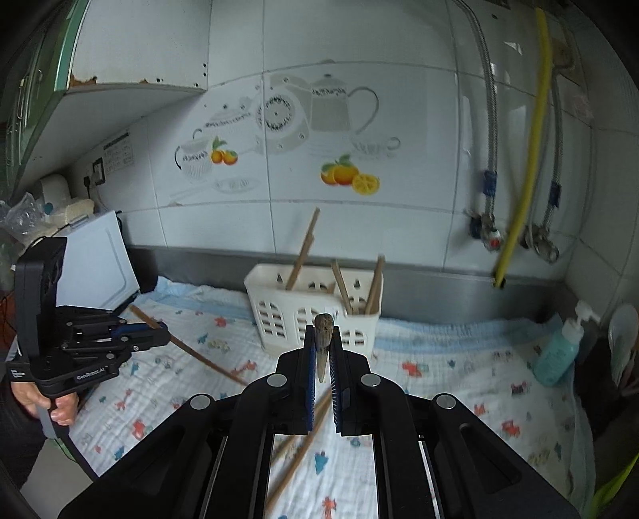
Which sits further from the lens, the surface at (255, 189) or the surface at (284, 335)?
the surface at (255, 189)
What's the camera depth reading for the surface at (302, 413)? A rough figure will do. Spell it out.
seven centimetres
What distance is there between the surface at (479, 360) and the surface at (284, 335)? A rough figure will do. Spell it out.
thirty-four centimetres
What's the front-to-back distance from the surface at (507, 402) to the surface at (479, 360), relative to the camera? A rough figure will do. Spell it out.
nine centimetres
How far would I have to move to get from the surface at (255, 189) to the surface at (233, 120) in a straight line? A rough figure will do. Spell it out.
fourteen centimetres
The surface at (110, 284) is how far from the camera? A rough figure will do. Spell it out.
forty-seven centimetres
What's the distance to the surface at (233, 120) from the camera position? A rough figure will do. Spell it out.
thirty-eight centimetres
